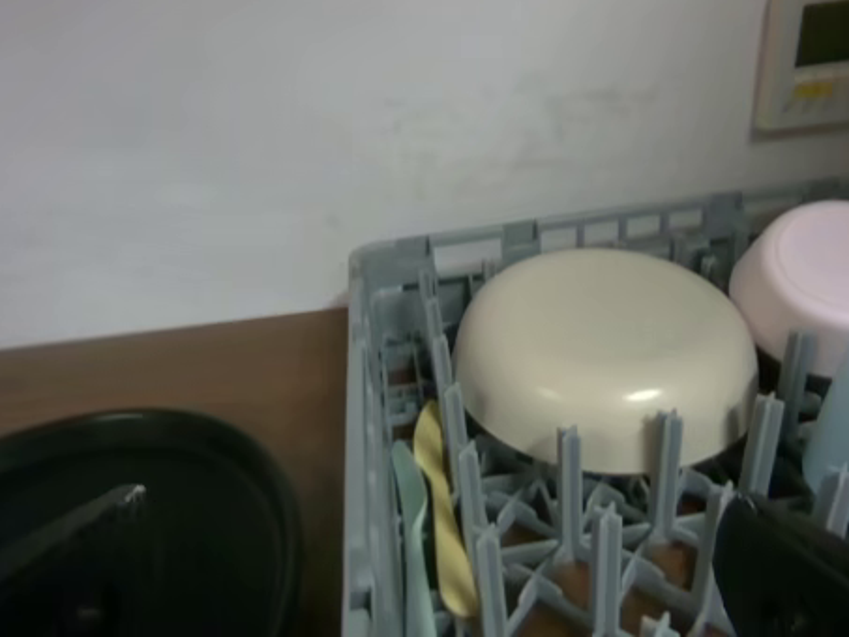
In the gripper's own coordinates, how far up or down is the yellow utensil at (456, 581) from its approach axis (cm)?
The up/down move of the end effector in its own frame that lines it up with the yellow utensil at (456, 581) is 18.8 centimeters down.
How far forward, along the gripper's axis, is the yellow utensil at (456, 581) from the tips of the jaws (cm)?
The remaining forward travel before the fingers are even with the yellow utensil at (456, 581) is 14.9 centimeters.
